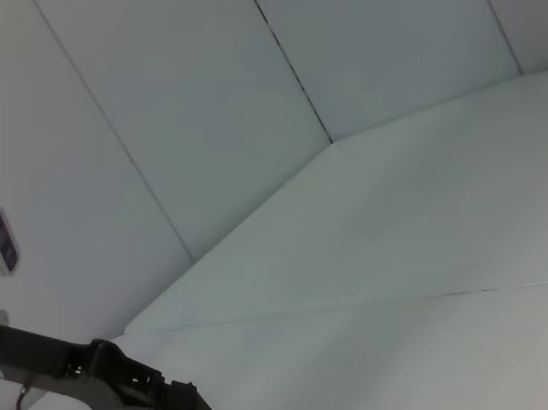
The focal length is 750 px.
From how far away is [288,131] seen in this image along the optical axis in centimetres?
138.1

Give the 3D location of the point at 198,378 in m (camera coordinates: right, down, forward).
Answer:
(-0.076, 0.175, 0.759)

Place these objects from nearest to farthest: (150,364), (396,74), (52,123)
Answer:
(150,364)
(52,123)
(396,74)

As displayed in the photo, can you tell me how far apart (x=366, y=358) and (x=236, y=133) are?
74.7 cm

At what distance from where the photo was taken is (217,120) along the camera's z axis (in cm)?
128.6

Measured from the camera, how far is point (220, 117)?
50.79 inches

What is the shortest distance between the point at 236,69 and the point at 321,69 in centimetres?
15.6

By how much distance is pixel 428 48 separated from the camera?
1.20m

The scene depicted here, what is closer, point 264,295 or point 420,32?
point 264,295

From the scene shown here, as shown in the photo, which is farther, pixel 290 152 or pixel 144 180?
pixel 290 152

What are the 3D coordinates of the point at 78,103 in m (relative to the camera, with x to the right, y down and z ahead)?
(-0.293, -0.153, 1.122)

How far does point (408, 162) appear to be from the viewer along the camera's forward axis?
3.476 ft

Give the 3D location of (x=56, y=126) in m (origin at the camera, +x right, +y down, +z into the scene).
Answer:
(-0.318, -0.114, 1.092)

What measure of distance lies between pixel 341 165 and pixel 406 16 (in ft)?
0.84

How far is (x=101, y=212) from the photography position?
1.11 m

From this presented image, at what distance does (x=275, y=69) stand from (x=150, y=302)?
502mm

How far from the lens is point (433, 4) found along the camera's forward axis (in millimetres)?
1155

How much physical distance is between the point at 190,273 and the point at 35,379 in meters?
0.62

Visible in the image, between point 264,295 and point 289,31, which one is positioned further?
point 289,31

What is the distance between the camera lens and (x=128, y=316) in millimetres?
1112

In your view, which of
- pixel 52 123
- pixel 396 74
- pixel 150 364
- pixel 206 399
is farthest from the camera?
pixel 396 74

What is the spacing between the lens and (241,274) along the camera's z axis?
1.00 metres

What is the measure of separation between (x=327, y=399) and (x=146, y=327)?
46.8cm
